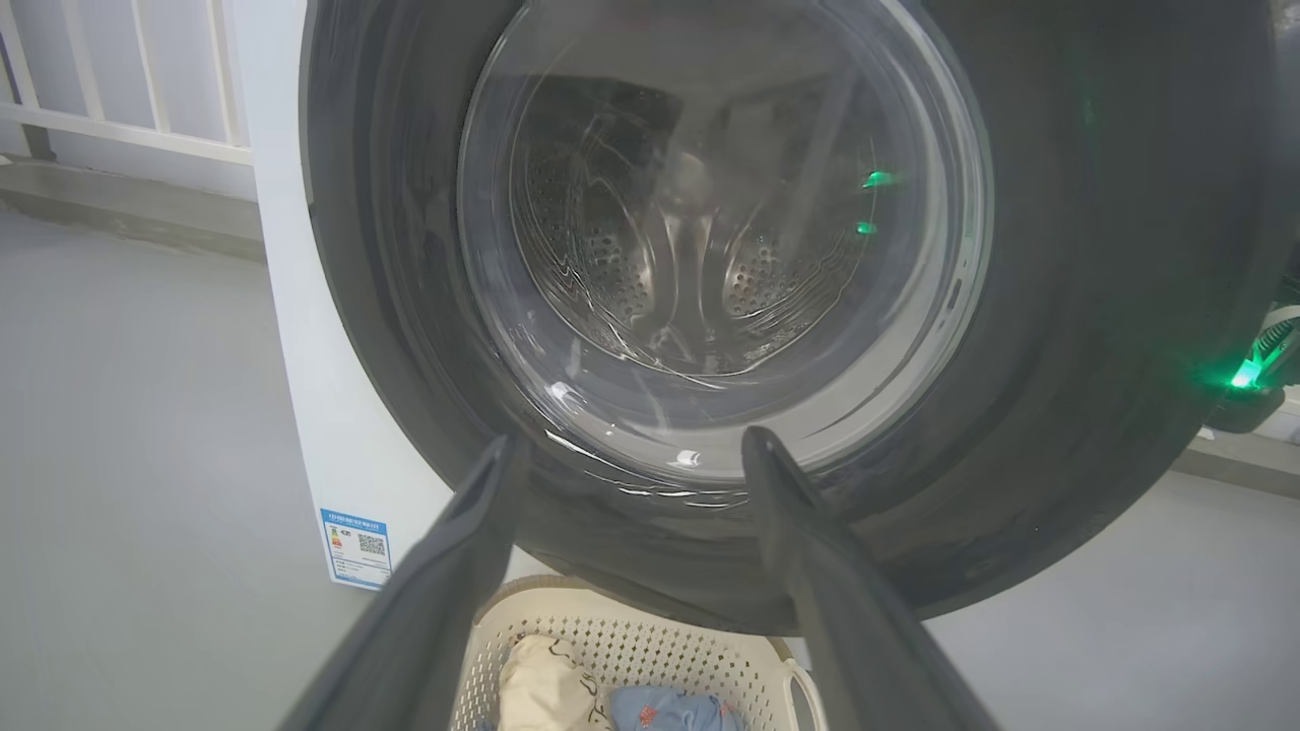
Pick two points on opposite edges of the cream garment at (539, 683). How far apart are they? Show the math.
Real span ≈ 8.4 cm
Edge pixels: (500, 683), (596, 683)
Apparent span = 596 − 500 = 96 px
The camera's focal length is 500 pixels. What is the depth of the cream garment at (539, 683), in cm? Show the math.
Depth = focal length × real span / apparent span = 500 × 8.4 / 96 = 43.8 cm
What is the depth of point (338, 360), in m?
0.39
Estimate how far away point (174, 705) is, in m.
0.43
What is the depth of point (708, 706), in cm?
43.9
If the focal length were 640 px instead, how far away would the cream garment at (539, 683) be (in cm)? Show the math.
Depth = focal length × real span / apparent span = 640 × 8.4 / 96 = 56.0 cm
